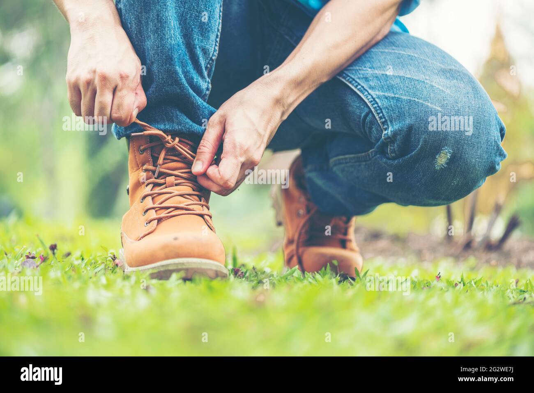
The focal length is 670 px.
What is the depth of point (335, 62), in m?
0.757
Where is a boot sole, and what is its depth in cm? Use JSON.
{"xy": [180, 266], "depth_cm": 65.4}
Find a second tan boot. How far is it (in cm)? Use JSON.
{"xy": [314, 230], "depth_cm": 91.2}
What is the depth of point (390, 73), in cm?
76.7
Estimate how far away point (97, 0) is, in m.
0.706
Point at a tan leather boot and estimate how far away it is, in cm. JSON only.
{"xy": [167, 211], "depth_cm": 69.2}
